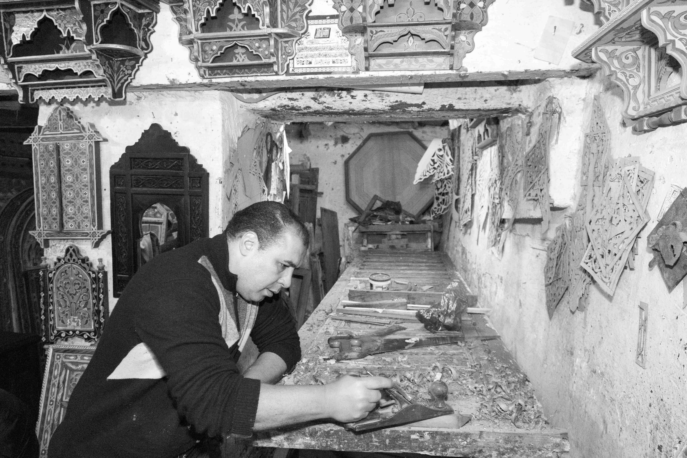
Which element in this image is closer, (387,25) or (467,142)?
(387,25)

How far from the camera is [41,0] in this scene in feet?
8.26

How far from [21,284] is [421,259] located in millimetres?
4665

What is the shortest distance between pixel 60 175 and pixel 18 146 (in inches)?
89.3

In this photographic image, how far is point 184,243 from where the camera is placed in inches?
113

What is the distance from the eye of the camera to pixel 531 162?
9.04 ft

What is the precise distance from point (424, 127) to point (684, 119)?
23.8ft

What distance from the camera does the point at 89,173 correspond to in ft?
9.67

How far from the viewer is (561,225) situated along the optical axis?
7.64 ft

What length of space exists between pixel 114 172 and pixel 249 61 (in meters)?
1.18

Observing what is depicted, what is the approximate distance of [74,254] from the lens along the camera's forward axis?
9.92 feet

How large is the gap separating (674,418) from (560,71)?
162 cm

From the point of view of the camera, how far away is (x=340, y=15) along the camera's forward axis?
2.41 m

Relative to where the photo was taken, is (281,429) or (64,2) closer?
(281,429)

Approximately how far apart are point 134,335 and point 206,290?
0.33 meters

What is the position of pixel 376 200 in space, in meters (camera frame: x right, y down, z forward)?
(0.59, -0.51, 8.17)

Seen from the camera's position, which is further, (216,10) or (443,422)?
(216,10)

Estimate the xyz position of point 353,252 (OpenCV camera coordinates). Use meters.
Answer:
(0.16, 0.38, 7.47)

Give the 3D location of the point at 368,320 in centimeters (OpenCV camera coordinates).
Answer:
(17, 65, 325)

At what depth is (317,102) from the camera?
9.77 feet

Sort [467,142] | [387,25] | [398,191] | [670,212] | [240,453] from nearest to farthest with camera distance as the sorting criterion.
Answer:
[670,212]
[387,25]
[240,453]
[467,142]
[398,191]

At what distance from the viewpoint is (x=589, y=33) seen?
2.22 meters

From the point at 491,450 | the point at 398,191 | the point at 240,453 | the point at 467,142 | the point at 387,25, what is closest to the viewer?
the point at 491,450
